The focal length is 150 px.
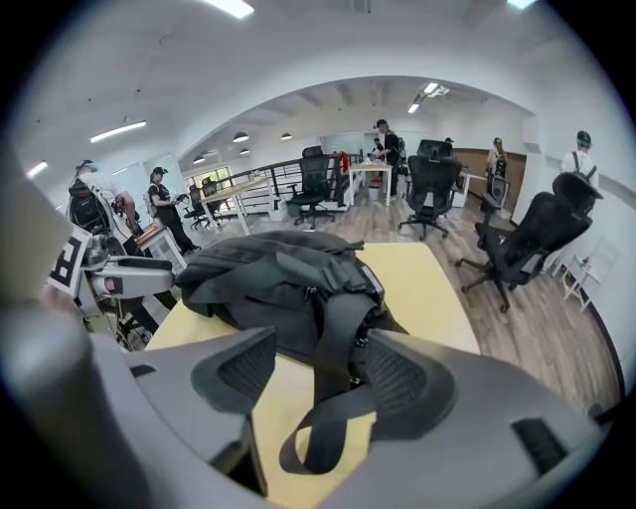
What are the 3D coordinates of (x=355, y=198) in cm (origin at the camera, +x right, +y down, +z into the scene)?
(78.7, -133.5, 332.2)

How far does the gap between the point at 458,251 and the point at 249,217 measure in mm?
3811

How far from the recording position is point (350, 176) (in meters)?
2.578

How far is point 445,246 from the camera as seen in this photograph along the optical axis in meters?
1.514

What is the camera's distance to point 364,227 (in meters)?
2.091

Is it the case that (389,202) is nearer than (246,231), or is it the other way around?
(246,231)

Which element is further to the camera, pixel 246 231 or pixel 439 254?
pixel 246 231

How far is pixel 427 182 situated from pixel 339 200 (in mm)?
1557

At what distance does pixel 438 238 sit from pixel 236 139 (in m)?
5.598

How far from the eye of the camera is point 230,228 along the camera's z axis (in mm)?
2955

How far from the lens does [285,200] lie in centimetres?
270.0

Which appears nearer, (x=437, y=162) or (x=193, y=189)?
(x=437, y=162)

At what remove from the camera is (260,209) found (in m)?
3.263

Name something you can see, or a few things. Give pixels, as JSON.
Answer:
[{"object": "strap", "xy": [328, 399]}]

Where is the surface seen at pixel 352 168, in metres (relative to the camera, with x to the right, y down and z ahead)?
(0.554, -1.571, 2.452)

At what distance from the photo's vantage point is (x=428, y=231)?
1821 millimetres

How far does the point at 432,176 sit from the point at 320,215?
1769 millimetres

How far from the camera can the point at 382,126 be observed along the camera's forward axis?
2.247 meters
